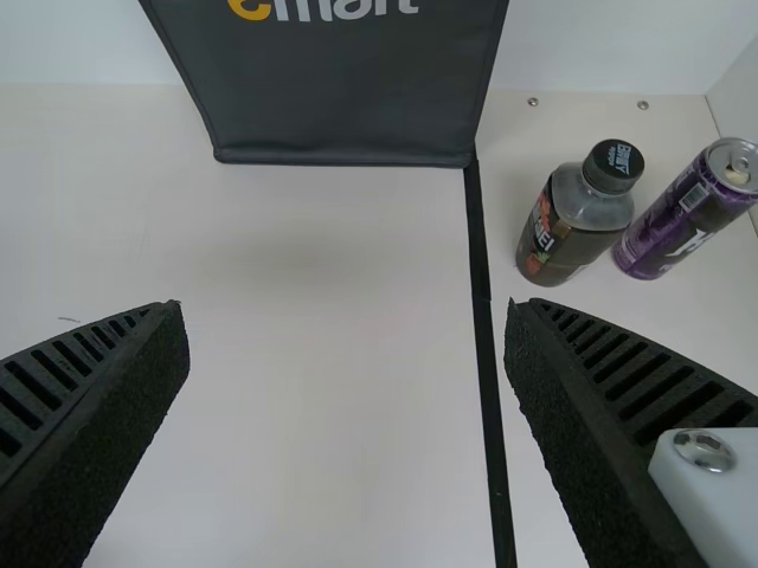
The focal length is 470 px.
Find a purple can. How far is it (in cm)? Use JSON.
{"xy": [693, 212], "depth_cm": 38.6}
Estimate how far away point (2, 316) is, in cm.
45.7
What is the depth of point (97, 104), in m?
0.579
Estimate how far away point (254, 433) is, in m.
0.415
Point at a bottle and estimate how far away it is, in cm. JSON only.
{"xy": [575, 213], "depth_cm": 37.4}
